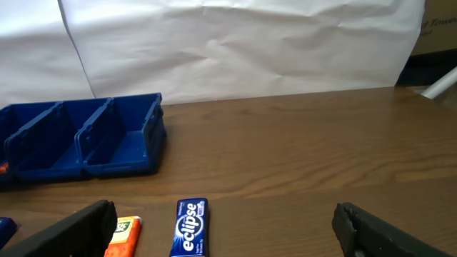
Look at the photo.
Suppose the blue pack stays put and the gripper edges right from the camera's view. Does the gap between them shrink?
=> no
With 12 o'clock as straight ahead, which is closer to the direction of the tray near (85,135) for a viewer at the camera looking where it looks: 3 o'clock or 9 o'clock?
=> 9 o'clock
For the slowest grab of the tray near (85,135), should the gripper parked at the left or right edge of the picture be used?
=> right
